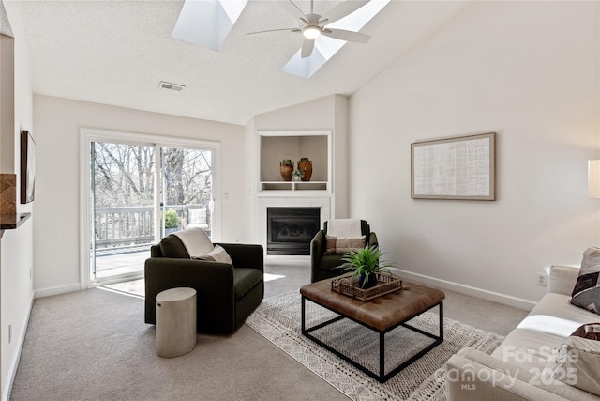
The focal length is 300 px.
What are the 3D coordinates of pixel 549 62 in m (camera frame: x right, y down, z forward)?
(2.45, -1.35, 2.96)

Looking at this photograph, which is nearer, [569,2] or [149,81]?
[569,2]

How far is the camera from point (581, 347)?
3.41ft

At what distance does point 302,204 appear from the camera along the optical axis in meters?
4.94

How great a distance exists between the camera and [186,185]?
4.82 metres

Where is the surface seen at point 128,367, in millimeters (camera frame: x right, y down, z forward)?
(-1222, 1192, 2154)

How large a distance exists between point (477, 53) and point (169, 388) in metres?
4.34

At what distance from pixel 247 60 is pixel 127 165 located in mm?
2278

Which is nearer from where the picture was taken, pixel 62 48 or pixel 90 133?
pixel 62 48

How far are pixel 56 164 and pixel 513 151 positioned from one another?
17.1 feet

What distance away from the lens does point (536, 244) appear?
10.1ft

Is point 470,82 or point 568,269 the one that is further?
point 470,82

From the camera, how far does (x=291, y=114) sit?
4.95 m

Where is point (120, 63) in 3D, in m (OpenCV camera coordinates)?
(-1.92, -1.46, 3.22)

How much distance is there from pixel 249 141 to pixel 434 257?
11.2ft

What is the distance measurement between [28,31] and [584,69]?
4.98 meters

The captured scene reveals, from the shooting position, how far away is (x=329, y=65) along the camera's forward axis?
4.00m

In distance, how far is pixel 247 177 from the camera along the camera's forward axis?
17.5 feet

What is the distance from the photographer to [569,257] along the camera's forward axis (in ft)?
9.48

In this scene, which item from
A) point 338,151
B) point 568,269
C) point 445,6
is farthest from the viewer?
point 338,151

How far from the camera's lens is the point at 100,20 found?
2.63m

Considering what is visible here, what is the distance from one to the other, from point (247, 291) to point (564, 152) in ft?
10.8

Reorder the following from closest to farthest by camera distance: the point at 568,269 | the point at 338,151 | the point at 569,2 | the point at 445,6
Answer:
the point at 568,269
the point at 569,2
the point at 445,6
the point at 338,151
